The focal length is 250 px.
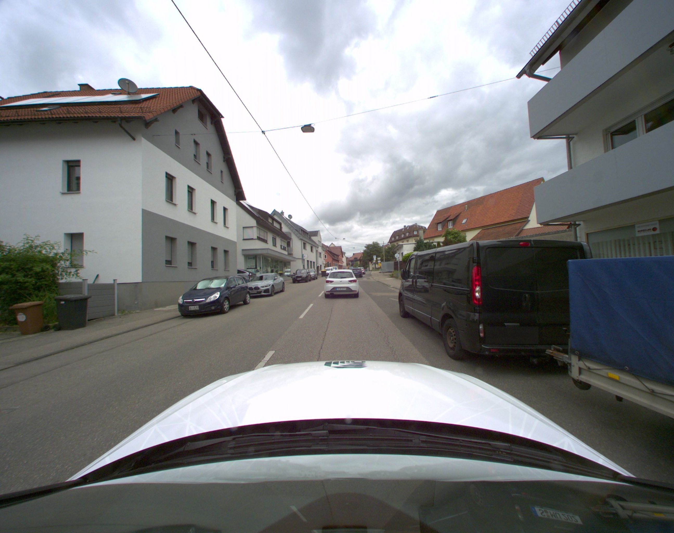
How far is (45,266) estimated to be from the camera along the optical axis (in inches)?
335

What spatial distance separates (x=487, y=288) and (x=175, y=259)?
14.6 meters

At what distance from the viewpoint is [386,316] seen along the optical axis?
304 inches

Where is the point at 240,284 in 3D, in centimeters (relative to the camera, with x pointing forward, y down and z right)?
(1165, 91, -469)

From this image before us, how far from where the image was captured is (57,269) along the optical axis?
8759mm

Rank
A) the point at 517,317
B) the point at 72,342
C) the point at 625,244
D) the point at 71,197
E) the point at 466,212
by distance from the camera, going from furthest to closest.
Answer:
1. the point at 466,212
2. the point at 71,197
3. the point at 625,244
4. the point at 72,342
5. the point at 517,317

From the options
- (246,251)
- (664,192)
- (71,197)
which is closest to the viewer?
(664,192)

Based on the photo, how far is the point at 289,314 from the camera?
835 cm

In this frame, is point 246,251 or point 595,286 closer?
point 595,286

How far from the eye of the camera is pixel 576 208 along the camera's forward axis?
649 centimetres

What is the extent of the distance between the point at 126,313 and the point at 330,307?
843cm

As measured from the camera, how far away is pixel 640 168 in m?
5.08

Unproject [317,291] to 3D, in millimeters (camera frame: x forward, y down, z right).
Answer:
(16698, 1752, -1578)

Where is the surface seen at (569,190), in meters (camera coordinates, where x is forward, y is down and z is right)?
(6.64, -1.93, 6.00)

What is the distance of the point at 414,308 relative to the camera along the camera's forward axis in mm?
6197

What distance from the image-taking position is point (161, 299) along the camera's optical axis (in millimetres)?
12059

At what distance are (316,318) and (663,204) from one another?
8.88 meters

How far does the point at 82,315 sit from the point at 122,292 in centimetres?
329

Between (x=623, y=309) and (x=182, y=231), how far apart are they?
645 inches

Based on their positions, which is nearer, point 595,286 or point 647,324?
point 647,324

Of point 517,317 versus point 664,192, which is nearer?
point 517,317

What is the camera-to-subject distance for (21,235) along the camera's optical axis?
1111 centimetres

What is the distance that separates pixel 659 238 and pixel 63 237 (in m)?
20.7
